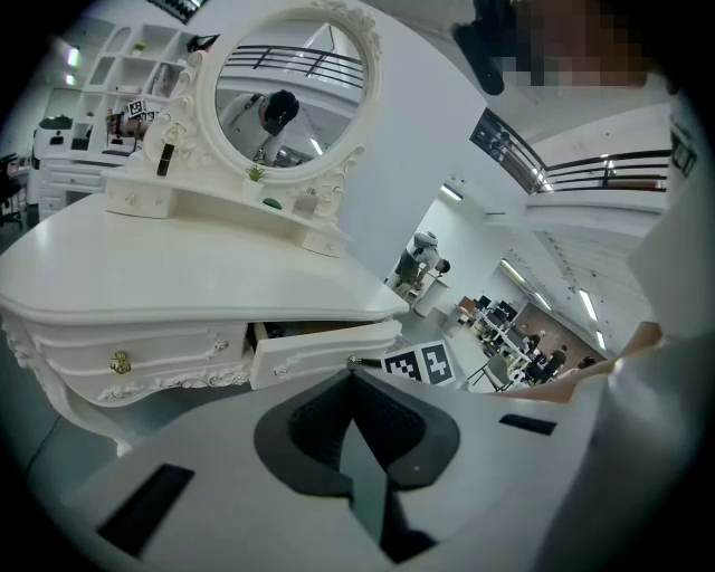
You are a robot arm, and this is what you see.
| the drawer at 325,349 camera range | 293 mm |
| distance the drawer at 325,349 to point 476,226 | 4235 mm |
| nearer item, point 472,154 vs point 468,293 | point 472,154 |
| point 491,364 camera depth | 1954 mm |
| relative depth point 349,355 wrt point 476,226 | -2821 mm |
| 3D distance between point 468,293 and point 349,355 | 4350 mm |
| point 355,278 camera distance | 537 mm |
